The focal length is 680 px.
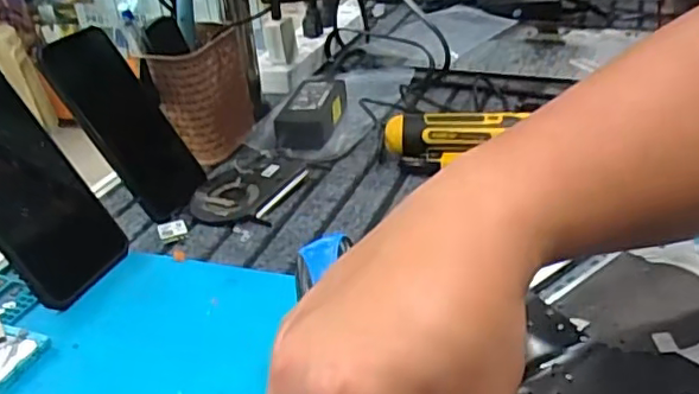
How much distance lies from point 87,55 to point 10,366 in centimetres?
26.5

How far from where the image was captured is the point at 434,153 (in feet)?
1.88

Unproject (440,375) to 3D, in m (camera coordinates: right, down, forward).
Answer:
(0.030, 0.059, 0.225)

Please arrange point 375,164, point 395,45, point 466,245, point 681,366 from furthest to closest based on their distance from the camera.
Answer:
point 395,45, point 375,164, point 681,366, point 466,245

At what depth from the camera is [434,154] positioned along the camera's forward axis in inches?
22.55

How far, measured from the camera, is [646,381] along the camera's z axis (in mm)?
353

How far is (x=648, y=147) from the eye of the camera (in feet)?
0.91

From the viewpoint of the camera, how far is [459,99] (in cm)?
71.0

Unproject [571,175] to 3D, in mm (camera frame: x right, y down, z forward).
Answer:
(87, -9, 268)

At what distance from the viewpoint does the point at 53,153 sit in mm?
478

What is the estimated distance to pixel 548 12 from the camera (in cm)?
90.6

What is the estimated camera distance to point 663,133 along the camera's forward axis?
0.28m

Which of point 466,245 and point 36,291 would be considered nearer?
point 466,245

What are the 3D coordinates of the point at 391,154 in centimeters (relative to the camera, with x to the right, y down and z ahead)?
(3.6, -3.7, 59.3)

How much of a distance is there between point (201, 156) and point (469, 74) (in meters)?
0.31

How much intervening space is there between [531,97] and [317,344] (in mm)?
525

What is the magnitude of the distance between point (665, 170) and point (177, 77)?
16.40 inches

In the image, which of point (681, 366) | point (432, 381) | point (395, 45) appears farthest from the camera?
point (395, 45)

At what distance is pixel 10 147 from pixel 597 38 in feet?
2.20

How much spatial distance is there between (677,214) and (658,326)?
0.12 m

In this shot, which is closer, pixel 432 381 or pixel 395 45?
pixel 432 381

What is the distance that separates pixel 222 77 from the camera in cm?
61.9

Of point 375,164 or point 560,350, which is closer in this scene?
point 560,350
